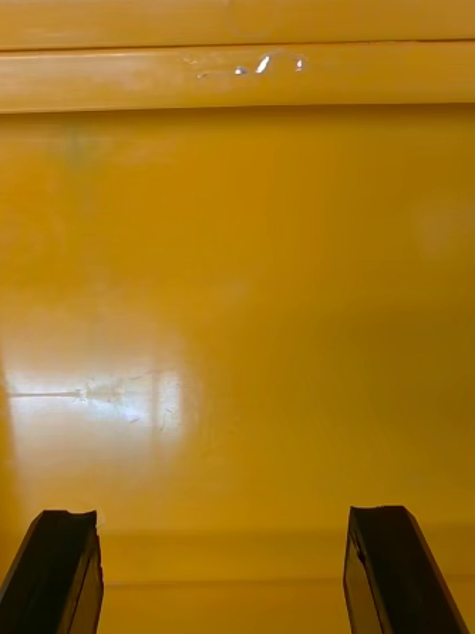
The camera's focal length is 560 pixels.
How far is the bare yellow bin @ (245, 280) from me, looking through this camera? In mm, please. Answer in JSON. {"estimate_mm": 236}
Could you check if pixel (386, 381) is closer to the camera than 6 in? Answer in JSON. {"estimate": false}
